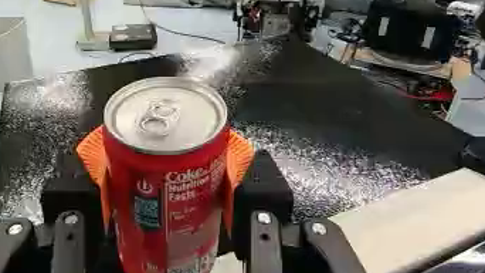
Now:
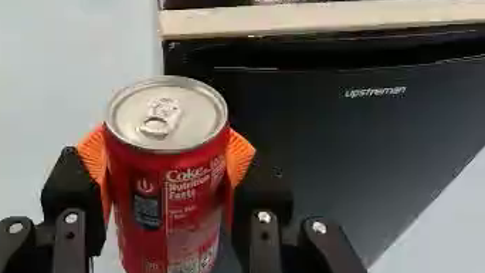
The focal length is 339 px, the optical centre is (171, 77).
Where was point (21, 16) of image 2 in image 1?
out of view
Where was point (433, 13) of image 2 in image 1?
[419, 233]
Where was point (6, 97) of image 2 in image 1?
out of view
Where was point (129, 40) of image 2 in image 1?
hidden
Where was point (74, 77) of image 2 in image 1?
out of view
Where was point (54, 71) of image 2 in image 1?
out of view
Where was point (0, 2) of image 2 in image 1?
out of view
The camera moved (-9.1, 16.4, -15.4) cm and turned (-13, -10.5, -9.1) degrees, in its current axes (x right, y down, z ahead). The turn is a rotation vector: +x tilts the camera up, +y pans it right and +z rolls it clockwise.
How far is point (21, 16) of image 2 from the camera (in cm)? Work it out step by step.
Same point in image 1: out of view, so can't triangulate
Estimated depth ≈ 189.2 cm
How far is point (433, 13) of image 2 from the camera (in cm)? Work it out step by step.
Same point in image 1: (419, 233)
Lens distortion: small
With the camera's turn undone = (419, 233) rotated by (13, 10.5, 9.1) degrees = (473, 207)
Parallax in y = 207 - 13 = 194 px
Pixels from centre = 207 - 77 = 130 px
Depth = (focal length * move down - pixels from centre * move ahead) / parallax = (339 * 16.4 - 130 * (-15.4)) / 194 = (5559.6 - (-2002)) / 194 = 7561.6 / 194 = 39.0 cm
